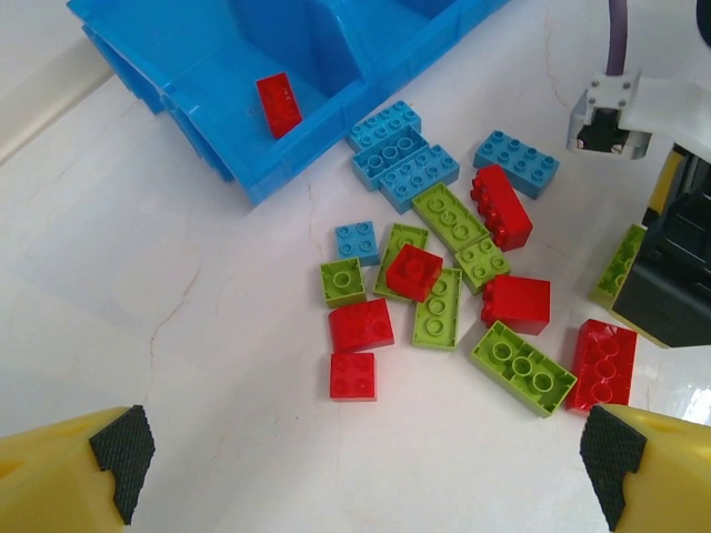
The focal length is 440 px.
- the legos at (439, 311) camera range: 0.332 m.
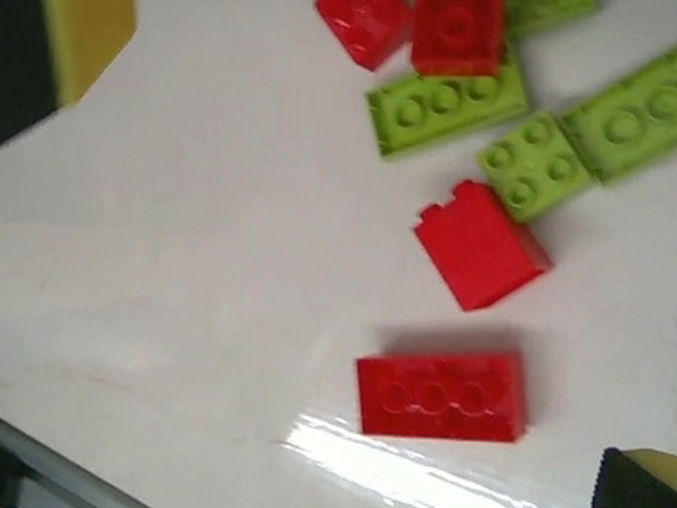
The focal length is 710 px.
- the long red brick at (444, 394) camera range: 0.282 m.
